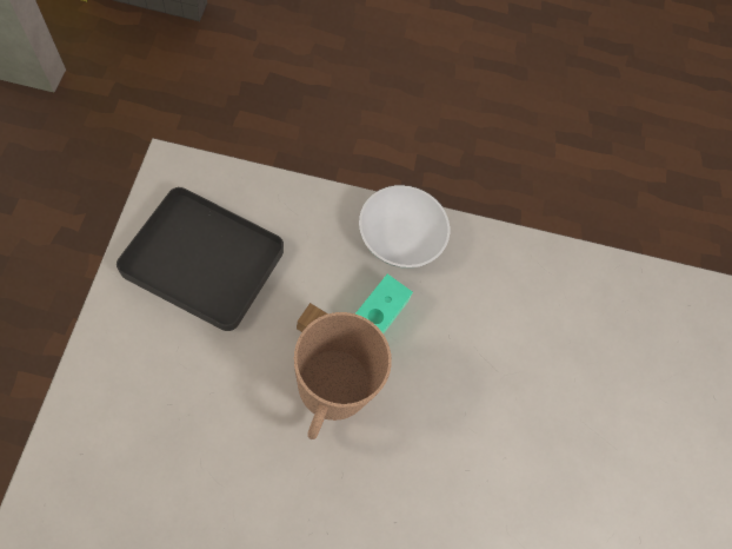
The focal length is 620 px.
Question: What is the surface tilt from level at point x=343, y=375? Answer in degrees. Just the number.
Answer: 0

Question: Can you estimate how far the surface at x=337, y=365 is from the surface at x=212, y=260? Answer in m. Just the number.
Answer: 0.191

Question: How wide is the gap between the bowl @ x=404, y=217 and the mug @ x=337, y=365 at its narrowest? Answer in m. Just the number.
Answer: 0.105

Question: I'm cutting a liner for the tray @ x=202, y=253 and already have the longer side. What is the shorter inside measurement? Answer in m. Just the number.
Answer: 0.124

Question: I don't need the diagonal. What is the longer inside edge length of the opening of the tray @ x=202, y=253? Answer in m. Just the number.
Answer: 0.149

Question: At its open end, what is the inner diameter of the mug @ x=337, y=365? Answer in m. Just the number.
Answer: 0.088

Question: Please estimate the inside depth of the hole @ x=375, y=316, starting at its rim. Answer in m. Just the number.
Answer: 0.012

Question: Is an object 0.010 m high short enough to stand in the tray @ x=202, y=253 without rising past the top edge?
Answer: Yes

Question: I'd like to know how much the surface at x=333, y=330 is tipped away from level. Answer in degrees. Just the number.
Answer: 86

